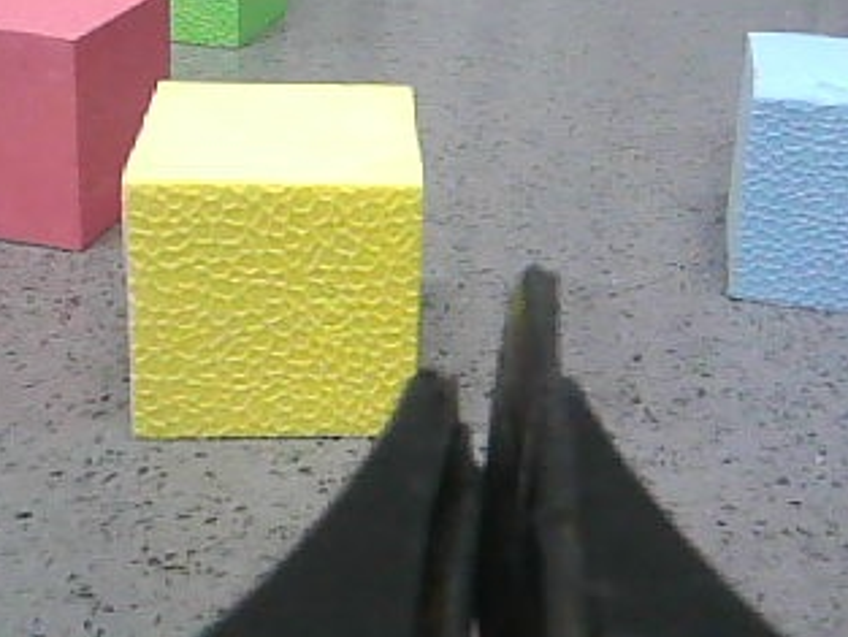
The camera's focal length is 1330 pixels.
Prompt: For my lab report, what is the width of the yellow cube at (272,193)?
Response: 58 millimetres.

Prompt: Say the depth of the yellow cube at (272,193).
Response: 264 millimetres.

